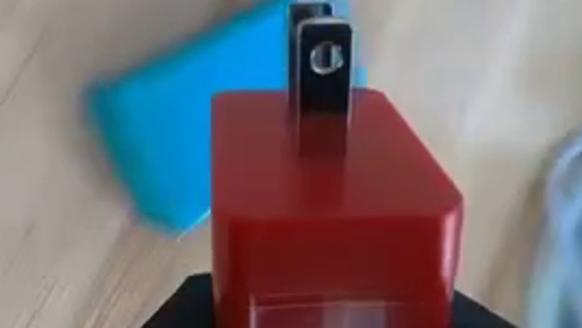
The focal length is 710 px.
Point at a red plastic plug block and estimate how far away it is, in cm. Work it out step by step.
Position in the image: (326, 255)
Edges: (213, 287), (452, 287)
Span in the image = 452 - 213 = 239 px
True span ≈ 2.5 cm
Depth = focal length × true span / span in the image = 710 × 2.5 / 239 = 7.4 cm
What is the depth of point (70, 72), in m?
0.146
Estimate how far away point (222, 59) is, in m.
0.148
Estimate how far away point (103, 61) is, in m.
0.150
